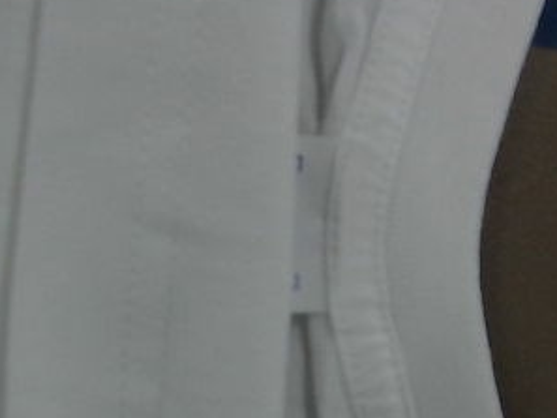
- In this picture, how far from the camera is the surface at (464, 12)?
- roughly 15.2 cm
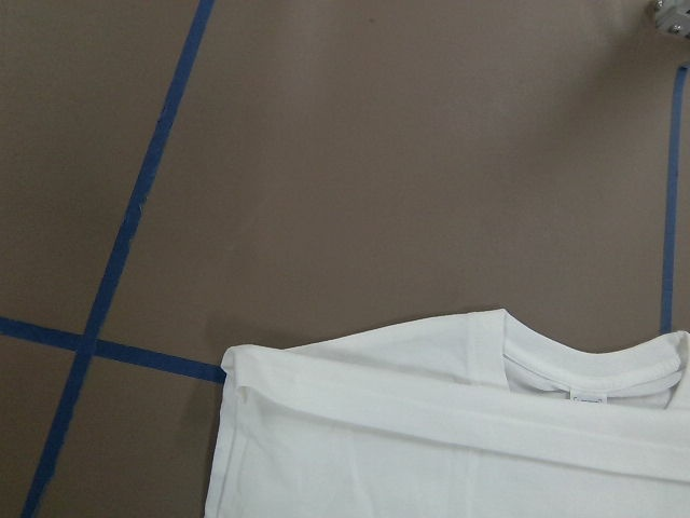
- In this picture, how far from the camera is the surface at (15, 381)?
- roughly 29.0 cm
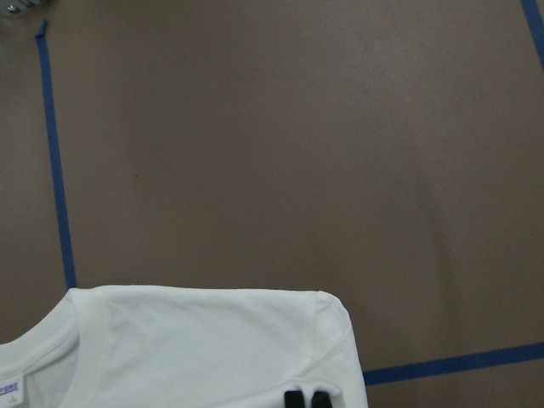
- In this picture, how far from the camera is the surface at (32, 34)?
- roughly 37.1 cm
